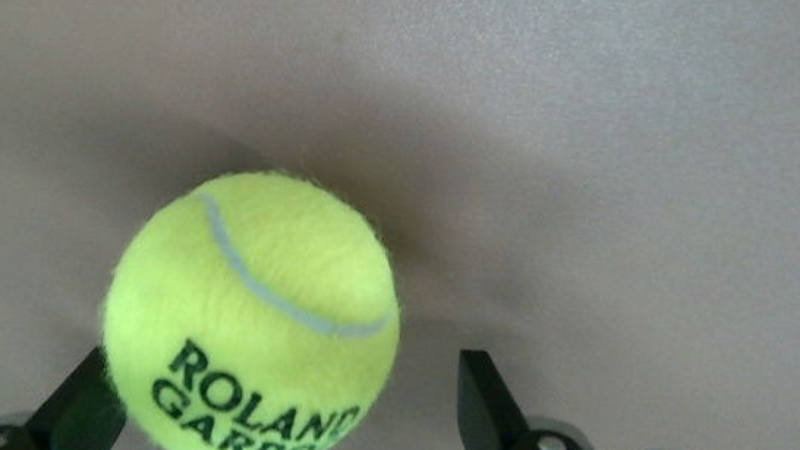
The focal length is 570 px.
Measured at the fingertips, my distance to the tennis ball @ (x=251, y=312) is 64 millimeters.
